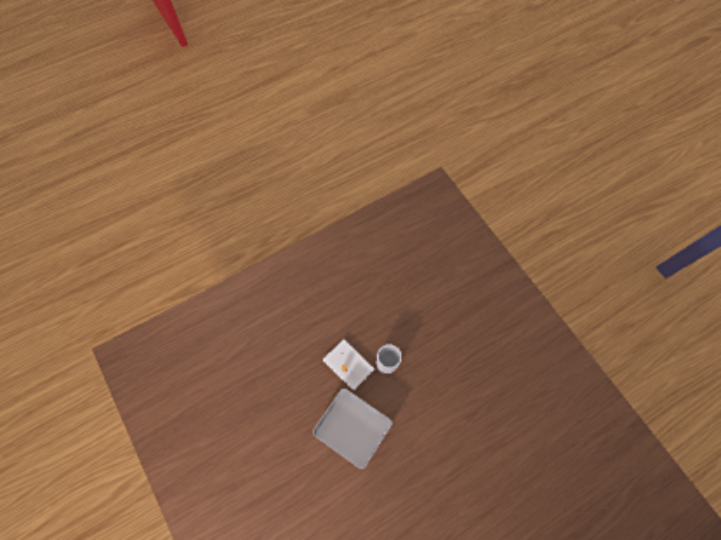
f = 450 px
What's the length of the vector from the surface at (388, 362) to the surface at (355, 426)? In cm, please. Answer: 17 cm.
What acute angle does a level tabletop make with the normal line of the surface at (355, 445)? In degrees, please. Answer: 90 deg.
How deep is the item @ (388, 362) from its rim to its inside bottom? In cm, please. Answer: 7 cm.
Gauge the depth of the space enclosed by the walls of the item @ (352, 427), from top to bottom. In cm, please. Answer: 7 cm.
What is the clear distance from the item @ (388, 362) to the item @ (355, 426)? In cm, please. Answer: 9 cm.
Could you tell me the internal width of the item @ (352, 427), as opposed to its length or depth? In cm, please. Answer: 12 cm.
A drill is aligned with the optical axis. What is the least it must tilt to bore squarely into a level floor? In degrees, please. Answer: 24 deg.
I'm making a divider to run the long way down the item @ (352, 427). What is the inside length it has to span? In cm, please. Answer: 13 cm.
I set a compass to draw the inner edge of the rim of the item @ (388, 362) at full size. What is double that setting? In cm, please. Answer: 5 cm.
